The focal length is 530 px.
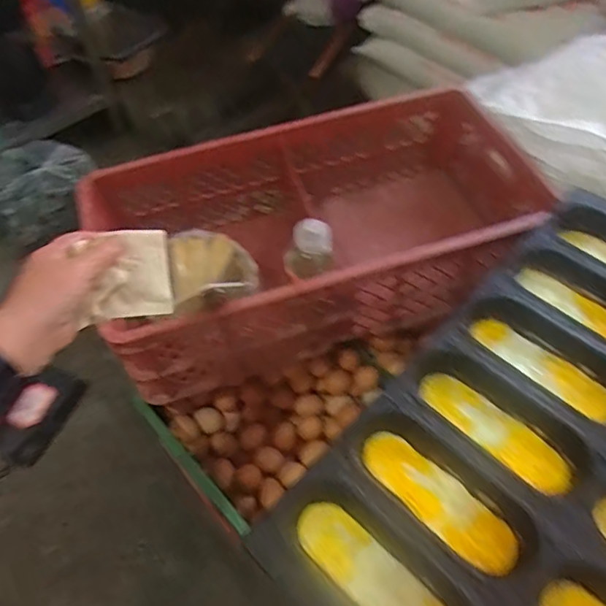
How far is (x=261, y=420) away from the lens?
88.4cm

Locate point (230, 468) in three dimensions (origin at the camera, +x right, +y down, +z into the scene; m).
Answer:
(-0.114, 0.260, 0.829)

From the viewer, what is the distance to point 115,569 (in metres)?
1.19

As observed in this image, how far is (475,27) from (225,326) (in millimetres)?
1553

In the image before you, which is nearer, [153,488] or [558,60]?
[558,60]

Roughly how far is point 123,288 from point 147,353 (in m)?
0.21

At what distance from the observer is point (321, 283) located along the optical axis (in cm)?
67.8

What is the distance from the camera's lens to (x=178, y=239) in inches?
31.61

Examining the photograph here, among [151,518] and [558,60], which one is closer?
[558,60]

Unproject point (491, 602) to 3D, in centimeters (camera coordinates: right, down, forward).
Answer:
(16.1, 25.6, 45.1)

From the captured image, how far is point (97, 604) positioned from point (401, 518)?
0.95m

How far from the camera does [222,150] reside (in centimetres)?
84.4

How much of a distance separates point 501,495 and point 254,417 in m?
0.47

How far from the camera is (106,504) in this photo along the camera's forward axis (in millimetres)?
1252

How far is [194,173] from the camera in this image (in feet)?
2.84

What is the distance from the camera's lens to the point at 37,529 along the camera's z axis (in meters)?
1.21

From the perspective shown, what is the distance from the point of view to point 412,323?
0.84 metres

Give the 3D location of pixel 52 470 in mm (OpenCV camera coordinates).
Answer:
(-591, 395, 1243)

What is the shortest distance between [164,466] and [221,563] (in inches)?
10.23

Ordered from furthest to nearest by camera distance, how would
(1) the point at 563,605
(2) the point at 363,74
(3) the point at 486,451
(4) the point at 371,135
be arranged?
(2) the point at 363,74, (4) the point at 371,135, (3) the point at 486,451, (1) the point at 563,605

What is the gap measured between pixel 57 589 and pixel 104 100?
65.86 inches

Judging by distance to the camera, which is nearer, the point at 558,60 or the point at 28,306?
the point at 28,306

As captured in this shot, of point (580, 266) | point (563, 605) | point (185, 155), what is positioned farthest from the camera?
point (185, 155)
